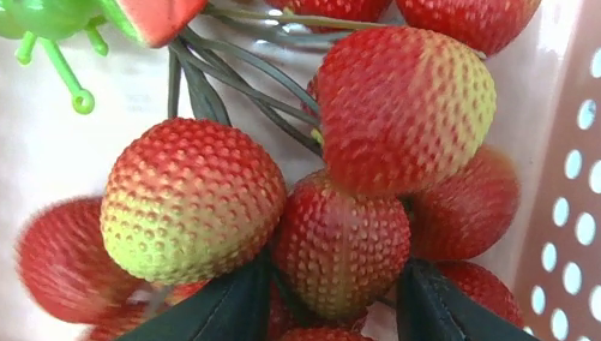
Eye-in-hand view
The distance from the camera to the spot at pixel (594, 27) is 14.9 cm.
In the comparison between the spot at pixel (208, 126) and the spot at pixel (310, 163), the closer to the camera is the spot at pixel (208, 126).
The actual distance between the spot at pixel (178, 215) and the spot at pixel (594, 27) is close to 13.1 cm.
